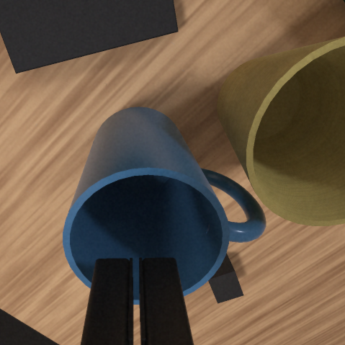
State whether the mug at (153, 203) appears left or right of the gripper.
Right.

How much farther forward along the tool axis is the mug at (153, 203) than the fingertips in metres?
Approx. 0.101 m.

Tell me whether the block at (225, 282) is left or right of the end effector.
Right.

would 0.2 m of forward travel leave the gripper short of the cup at (302, 130)
No.

